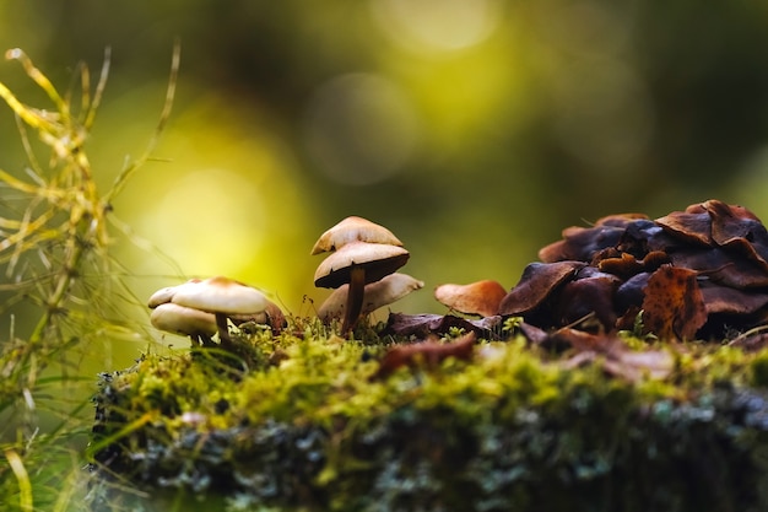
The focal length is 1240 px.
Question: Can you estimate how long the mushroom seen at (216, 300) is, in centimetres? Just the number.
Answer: 2.8

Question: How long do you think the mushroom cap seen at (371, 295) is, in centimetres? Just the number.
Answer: 3.1

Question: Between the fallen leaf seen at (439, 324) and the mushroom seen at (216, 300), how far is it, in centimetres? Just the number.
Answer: 8.0

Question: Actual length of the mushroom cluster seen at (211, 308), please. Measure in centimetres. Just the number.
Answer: 3.2

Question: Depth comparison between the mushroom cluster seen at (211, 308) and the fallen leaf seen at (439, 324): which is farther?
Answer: fallen leaf

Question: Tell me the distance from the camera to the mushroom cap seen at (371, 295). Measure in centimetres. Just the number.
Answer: 35.7

